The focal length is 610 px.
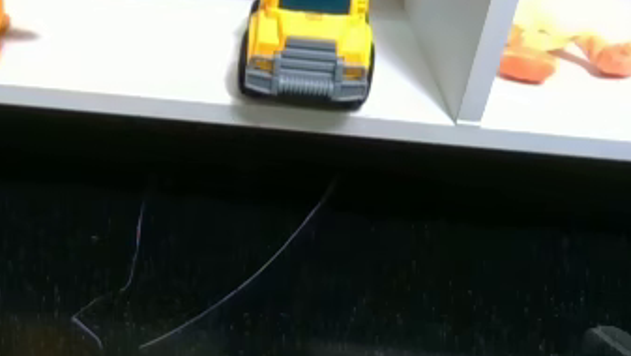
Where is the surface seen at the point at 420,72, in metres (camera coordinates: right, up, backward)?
(0.057, 0.059, -0.345)

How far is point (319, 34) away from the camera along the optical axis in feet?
0.903

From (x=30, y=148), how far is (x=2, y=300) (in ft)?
0.467

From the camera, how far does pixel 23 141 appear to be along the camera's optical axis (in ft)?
1.327

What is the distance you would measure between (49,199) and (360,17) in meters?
0.217

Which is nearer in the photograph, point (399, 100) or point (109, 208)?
point (399, 100)

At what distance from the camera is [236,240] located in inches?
13.99

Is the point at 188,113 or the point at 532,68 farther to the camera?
the point at 532,68

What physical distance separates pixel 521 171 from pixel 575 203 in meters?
0.042

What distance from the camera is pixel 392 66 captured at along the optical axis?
0.349m

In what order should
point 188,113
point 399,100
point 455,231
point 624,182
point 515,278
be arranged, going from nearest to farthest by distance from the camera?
point 188,113 → point 399,100 → point 515,278 → point 455,231 → point 624,182

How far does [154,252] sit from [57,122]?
0.154 meters

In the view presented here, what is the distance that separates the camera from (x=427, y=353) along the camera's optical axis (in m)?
0.307

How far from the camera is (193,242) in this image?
348 mm

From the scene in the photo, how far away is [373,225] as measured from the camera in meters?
0.386

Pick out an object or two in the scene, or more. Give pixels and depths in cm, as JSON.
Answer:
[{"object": "yellow toy truck", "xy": [311, 19], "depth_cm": 27.8}, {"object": "black table", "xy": [225, 311], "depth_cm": 30.7}]

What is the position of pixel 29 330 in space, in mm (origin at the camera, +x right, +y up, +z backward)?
(-137, -73, -276)

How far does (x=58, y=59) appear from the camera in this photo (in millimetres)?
306
